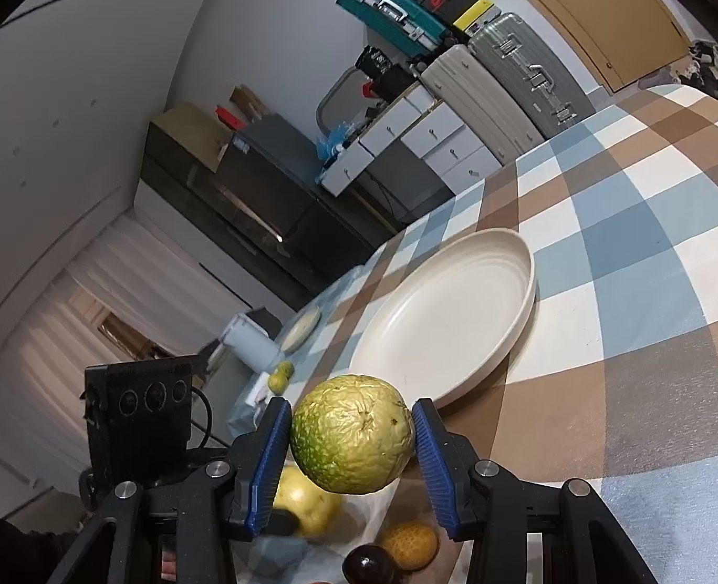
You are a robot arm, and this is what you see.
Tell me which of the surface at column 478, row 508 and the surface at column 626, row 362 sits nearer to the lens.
the surface at column 478, row 508

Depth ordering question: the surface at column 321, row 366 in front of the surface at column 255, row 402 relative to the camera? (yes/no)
yes

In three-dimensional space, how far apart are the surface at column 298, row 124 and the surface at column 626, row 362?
approximately 2656mm

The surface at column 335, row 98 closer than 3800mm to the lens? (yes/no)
yes

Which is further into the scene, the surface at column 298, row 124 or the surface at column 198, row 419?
the surface at column 298, row 124

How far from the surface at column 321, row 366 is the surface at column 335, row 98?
approximately 2166mm

